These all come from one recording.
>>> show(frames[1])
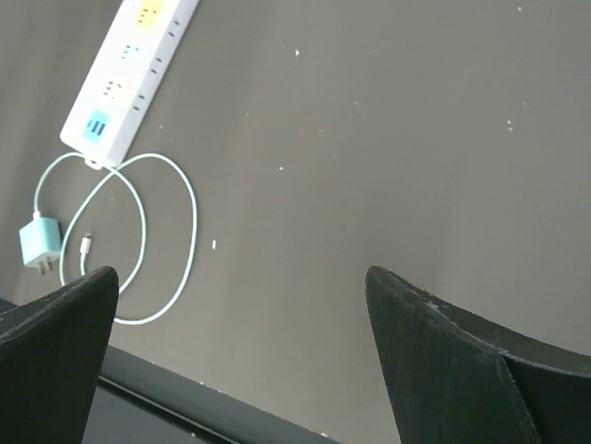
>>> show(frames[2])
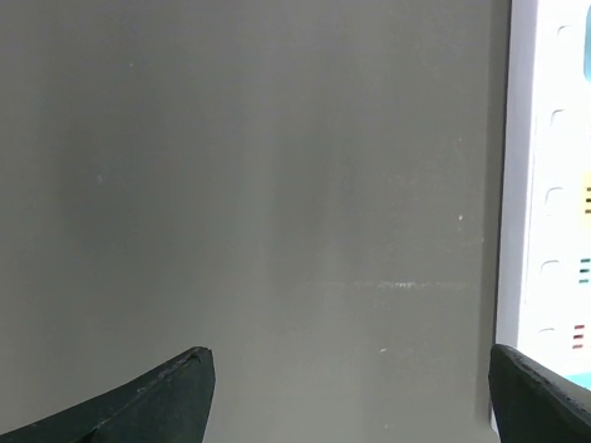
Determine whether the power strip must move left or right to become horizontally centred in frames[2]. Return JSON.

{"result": "left"}

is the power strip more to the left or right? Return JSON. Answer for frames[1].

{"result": "left"}

